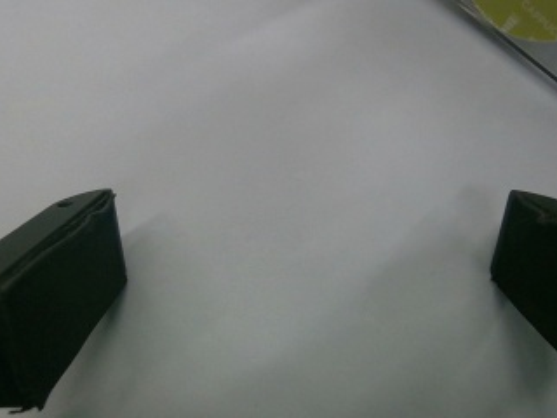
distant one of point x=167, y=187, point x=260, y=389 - Point x=167, y=187.
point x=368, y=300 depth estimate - 9.4 centimeters.
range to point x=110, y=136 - 11.3 centimeters.
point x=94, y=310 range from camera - 7.5 centimeters.
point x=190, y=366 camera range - 8.8 centimeters.
